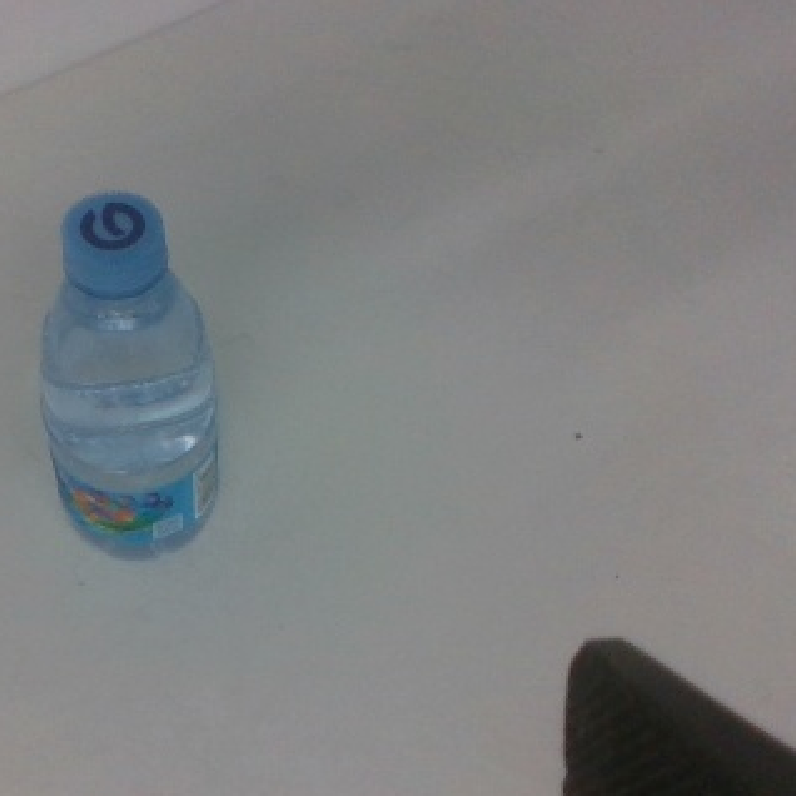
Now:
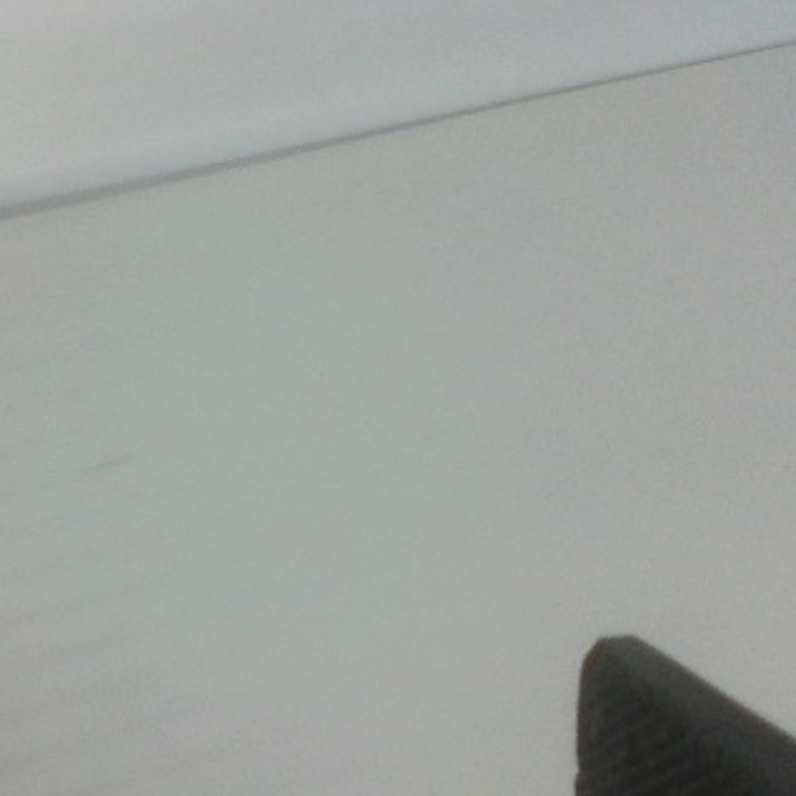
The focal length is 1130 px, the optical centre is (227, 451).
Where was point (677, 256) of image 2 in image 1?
hidden
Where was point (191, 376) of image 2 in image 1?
out of view
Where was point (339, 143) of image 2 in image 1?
out of view
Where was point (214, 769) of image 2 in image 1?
out of view
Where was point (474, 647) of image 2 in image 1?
out of view
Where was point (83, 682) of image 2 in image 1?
out of view
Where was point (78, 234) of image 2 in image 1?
out of view
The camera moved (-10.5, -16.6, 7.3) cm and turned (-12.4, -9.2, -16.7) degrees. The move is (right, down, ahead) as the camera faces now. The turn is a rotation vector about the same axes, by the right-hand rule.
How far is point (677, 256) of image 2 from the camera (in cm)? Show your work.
Same point in image 1: hidden, so can't triangulate
Depth ≈ 46.9 cm
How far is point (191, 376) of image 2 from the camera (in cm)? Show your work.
Same point in image 1: out of view, so can't triangulate
Depth ≈ 45.0 cm
